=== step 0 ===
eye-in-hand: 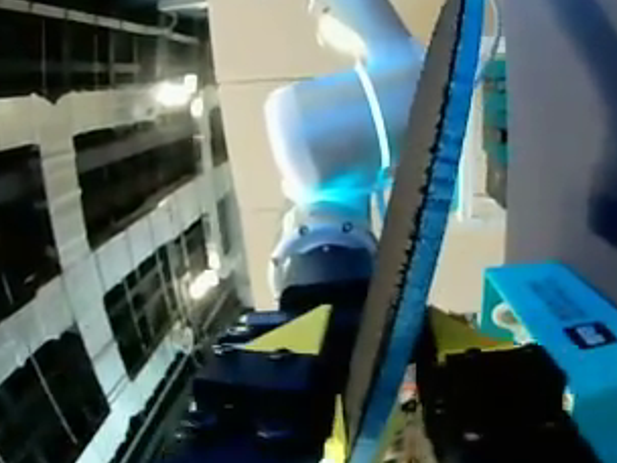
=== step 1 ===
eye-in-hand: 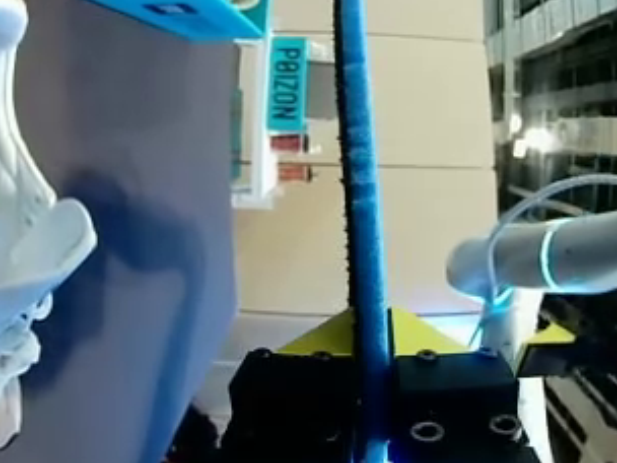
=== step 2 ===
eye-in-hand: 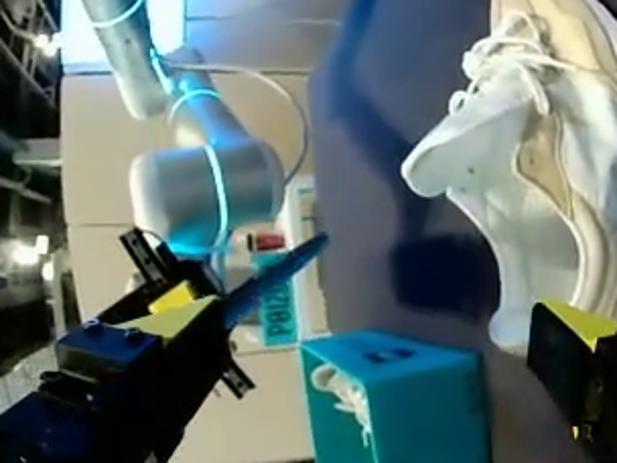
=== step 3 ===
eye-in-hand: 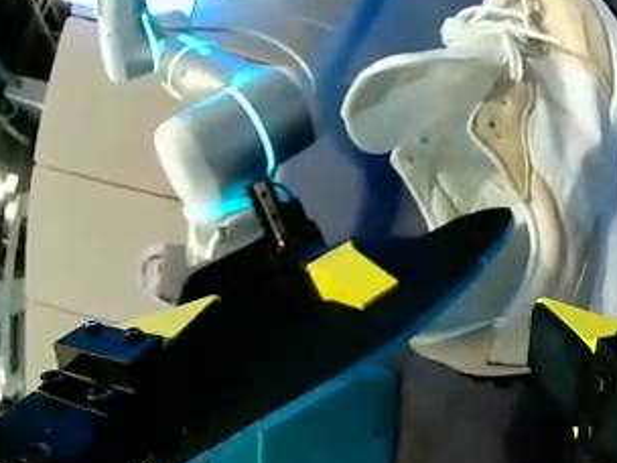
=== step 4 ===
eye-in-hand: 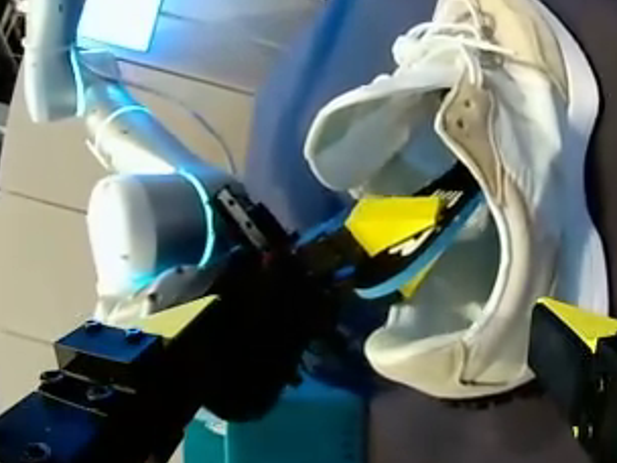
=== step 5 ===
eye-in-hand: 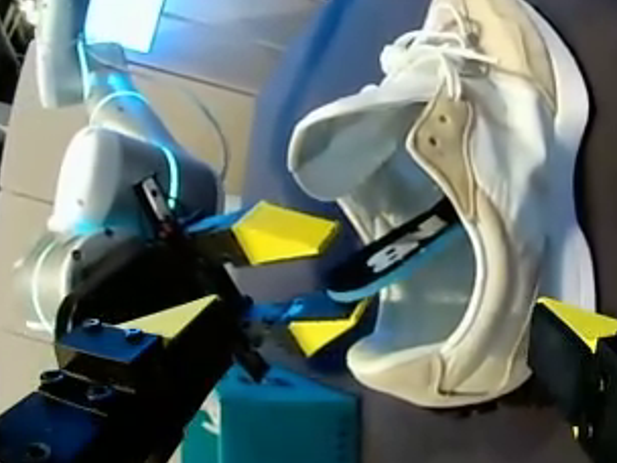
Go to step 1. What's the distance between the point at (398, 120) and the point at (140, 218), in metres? Approximately 1.94 meters
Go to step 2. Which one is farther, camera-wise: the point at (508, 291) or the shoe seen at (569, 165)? The point at (508, 291)
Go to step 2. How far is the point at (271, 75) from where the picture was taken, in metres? Approximately 2.26 meters
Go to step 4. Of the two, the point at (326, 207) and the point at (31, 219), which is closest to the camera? The point at (326, 207)
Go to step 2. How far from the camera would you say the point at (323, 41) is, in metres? Approximately 2.31 meters
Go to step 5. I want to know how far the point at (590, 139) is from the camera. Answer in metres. Approximately 0.21 meters
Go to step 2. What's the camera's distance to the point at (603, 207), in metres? Approximately 0.20 meters
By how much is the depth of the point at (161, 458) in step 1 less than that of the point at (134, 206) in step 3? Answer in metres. 1.60 meters
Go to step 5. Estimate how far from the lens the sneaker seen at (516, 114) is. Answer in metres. Approximately 0.19 meters
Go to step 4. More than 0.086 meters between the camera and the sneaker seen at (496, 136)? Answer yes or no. Yes
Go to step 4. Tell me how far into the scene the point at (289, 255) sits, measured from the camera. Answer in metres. Approximately 0.23 meters
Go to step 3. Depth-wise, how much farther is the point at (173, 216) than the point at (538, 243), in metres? Approximately 2.09 meters
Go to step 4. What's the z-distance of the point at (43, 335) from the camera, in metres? Approximately 2.02 meters
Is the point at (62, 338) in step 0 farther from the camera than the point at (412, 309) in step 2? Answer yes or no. Yes
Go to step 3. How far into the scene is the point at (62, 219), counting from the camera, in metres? Approximately 2.07 meters
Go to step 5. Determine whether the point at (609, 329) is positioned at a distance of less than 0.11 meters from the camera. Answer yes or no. Yes
